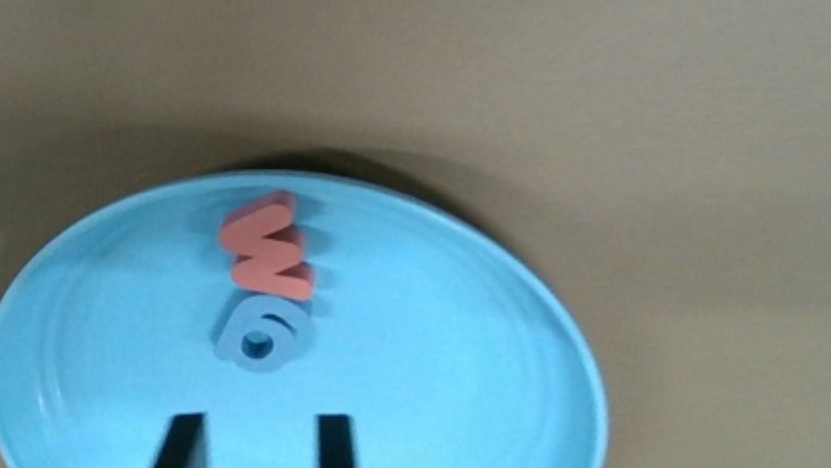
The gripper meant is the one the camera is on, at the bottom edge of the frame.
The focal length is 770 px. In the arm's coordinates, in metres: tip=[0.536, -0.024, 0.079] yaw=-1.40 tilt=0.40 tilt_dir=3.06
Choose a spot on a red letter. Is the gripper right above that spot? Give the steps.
Red letter: pixel (268, 247)
Where the gripper would land: (298, 255)
Offset right in the image ≈ -0.009 m
Offset up in the image ≈ 0.003 m
Image right, in the arm's axes = (cos(yaw), sin(yaw)) = (cos(-1.40), sin(-1.40)) = (0.170, -0.985)
Image up, in the arm's axes = (-sin(yaw), cos(yaw)) = (0.985, 0.170)
Move = offset right * image right + offset up * image up = -0.009 * (0.170, -0.985) + 0.003 * (0.985, 0.170) = (0.001, 0.009) m
New position = tip + move = (0.536, -0.024) + (0.001, 0.009) = (0.537, -0.015) m
Distance to move = sqrt(0.001^2 + 0.009^2) = 0.009 m
Lined up (within 0.02 m)? 0.009 < 0.02, so yes
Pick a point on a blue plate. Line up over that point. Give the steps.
Blue plate: pixel (467, 391)
Where the gripper would land: (298, 255)
Offset right in the image ≈ 0.055 m
Offset up in the image ≈ -0.056 m
Image right, in the arm's axes = (cos(yaw), sin(yaw)) = (cos(-1.40), sin(-1.40)) = (0.170, -0.985)
Image up, in the arm's axes = (-sin(yaw), cos(yaw)) = (0.985, 0.170)
Move = offset right * image right + offset up * image up = 0.055 * (0.170, -0.985) + (-0.056) * (0.985, 0.170) = (-0.046, -0.064) m
New position = tip + move = (0.536, -0.024) + (-0.046, -0.064) = (0.490, -0.088) m
Distance to move = sqrt((-0.046)^2 + (-0.064)^2) = 0.079 m
Lined up to begin with (within 0.02 m)? 0.079 >= 0.02, so no
